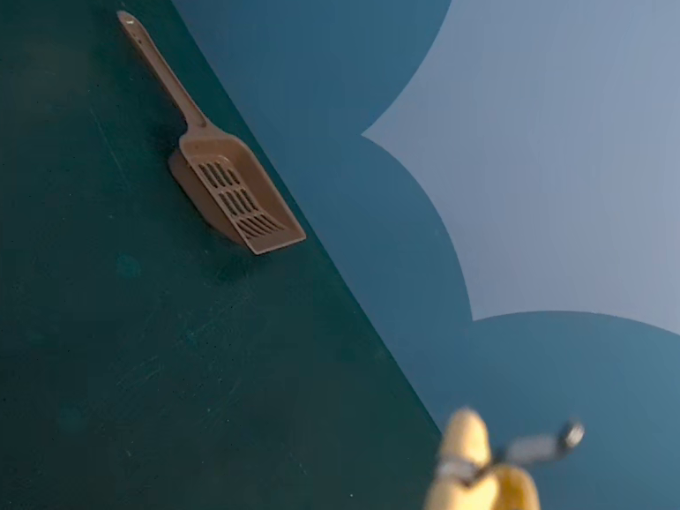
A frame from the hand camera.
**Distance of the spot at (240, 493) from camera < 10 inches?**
no

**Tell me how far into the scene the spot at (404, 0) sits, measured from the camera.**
The camera is 23.9 inches from the spot at (404, 0).

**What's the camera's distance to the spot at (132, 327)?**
16.0 inches or so.

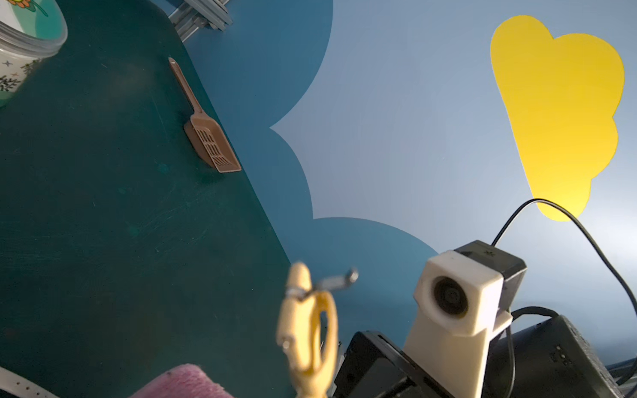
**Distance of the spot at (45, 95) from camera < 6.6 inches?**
no

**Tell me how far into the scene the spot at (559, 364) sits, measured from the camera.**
The camera is 7.0 inches from the spot at (559, 364).

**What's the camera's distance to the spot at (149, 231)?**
13.2 inches or so.

